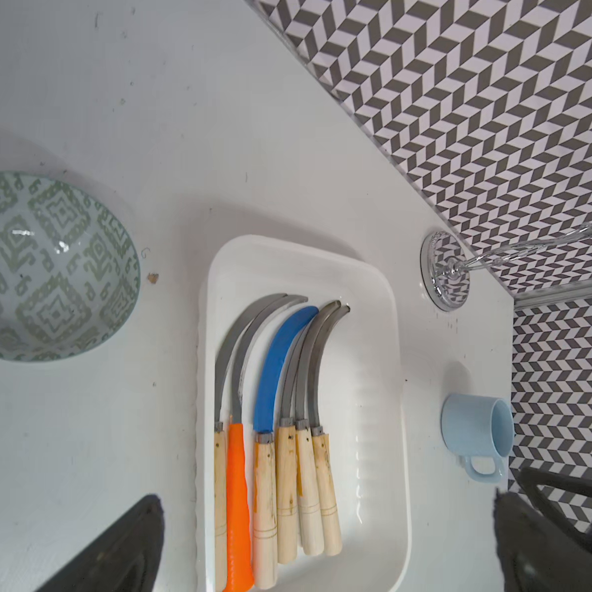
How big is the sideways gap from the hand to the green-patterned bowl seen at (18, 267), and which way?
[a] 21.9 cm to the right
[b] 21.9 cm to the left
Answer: b
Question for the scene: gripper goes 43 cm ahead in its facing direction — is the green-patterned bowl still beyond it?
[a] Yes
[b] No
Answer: b
